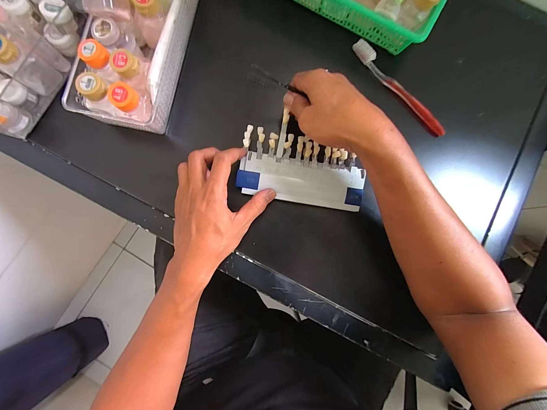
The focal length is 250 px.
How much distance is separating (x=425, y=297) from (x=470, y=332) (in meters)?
0.049

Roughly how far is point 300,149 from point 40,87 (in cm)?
37.9

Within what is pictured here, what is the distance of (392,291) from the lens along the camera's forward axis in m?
0.366

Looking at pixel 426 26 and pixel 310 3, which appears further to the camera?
pixel 310 3

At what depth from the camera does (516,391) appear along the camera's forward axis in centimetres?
19.3

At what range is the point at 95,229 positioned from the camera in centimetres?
88.3

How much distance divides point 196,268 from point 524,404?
1.005 feet

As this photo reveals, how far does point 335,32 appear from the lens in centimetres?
40.8

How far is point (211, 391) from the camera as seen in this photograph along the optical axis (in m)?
0.374

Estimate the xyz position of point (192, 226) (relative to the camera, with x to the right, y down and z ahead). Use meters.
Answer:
(-0.096, 0.026, 0.292)

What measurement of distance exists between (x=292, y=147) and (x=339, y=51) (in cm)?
20.8

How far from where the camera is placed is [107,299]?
3.283 ft

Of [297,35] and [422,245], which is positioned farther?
[297,35]

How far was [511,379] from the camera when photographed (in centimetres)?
20.0

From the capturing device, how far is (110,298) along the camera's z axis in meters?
1.000

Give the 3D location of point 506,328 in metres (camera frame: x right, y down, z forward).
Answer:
(0.216, 0.115, 0.229)

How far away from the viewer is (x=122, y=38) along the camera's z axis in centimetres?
32.1

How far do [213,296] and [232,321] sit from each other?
56mm

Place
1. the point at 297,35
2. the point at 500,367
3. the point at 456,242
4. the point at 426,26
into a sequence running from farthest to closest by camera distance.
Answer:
the point at 297,35, the point at 426,26, the point at 456,242, the point at 500,367

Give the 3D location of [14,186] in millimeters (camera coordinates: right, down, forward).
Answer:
(-558, -39, 532)

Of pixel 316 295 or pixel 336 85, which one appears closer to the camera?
pixel 336 85

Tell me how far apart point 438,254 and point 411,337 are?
16.4cm

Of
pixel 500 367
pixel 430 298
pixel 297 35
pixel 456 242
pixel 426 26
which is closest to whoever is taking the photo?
pixel 500 367
